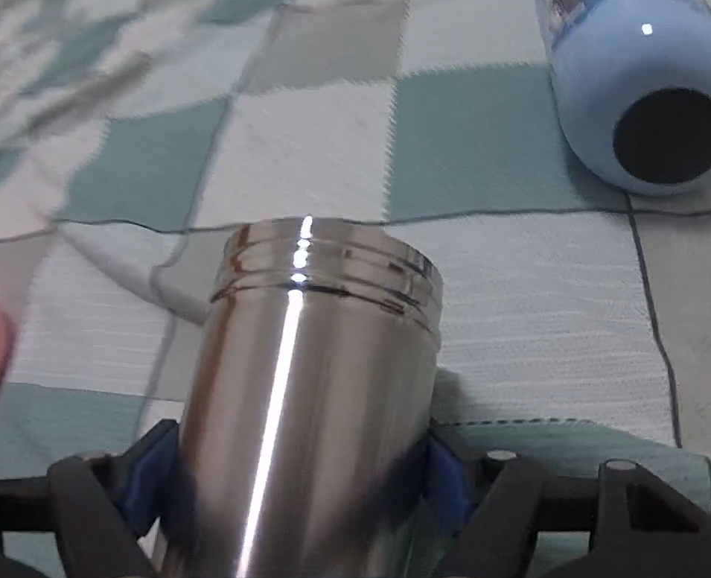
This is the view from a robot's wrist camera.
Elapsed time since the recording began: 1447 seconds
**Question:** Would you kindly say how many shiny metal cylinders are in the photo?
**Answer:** There is one shiny metal cylinder.

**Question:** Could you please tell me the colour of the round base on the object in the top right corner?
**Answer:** The round base is black.

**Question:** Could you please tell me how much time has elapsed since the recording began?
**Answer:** 1447 seconds

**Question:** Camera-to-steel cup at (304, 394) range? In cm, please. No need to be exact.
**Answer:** 10

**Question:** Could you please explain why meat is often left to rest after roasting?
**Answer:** Resting lets the juices settle back through the meat, so fewer run out when it is carved.

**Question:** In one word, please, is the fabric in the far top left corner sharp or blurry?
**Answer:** Blurry

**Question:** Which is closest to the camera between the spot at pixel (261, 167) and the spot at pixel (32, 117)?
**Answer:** spot at pixel (261, 167)

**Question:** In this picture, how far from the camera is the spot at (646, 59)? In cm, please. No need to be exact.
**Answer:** 15

